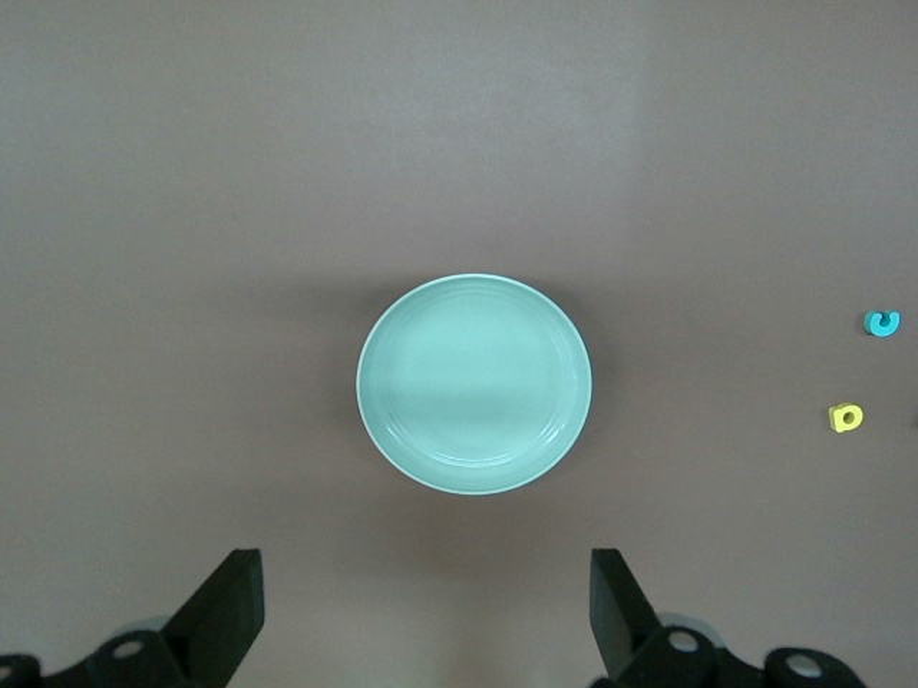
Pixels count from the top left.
Operator: Quick check: the plate wider than 30 cm?
Robot: No
Operator: How far away from the viewer does the plate sit, in centimetres? A rough figure will do. Reply in plain English.
Robot: From the lens, the plate is about 49 cm away.
